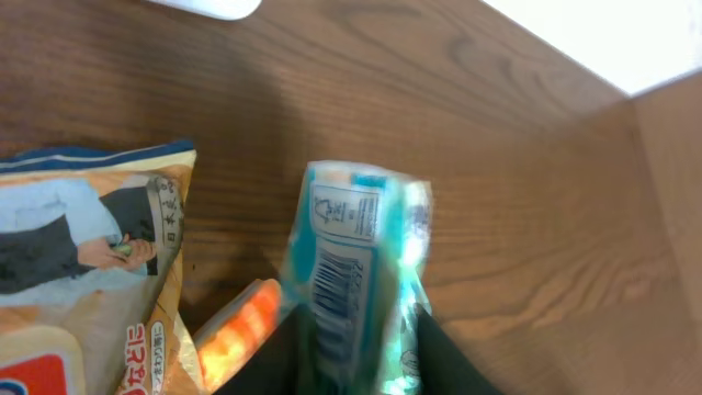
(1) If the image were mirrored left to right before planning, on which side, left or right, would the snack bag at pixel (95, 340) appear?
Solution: right
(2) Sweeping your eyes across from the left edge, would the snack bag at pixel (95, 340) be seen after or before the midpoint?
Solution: before
